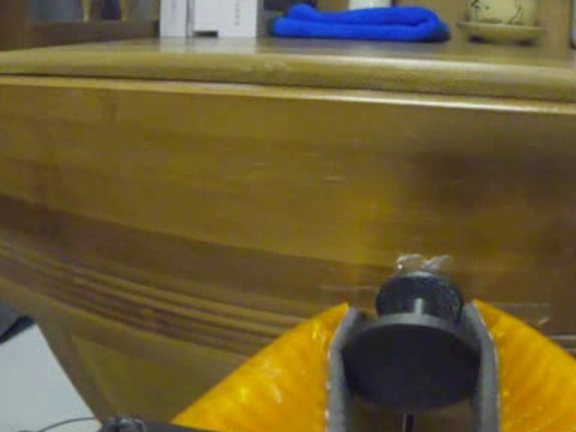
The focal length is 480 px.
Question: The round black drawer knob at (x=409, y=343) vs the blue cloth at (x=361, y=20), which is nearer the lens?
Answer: round black drawer knob

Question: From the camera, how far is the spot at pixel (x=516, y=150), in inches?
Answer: 4.7

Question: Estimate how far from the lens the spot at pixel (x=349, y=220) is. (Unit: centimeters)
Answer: 14.5

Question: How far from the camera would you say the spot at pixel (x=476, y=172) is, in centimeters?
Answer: 12.5

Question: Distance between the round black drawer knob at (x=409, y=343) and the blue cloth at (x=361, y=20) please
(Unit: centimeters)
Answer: 31.9

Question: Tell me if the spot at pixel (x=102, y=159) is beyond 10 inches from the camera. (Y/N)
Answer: N

